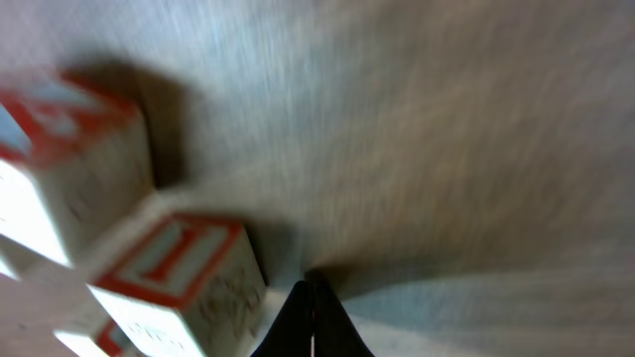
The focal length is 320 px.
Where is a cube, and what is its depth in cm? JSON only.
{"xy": [75, 175], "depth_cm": 6.6}
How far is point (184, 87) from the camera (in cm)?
7.1
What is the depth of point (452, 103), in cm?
5.4
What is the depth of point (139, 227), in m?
0.111
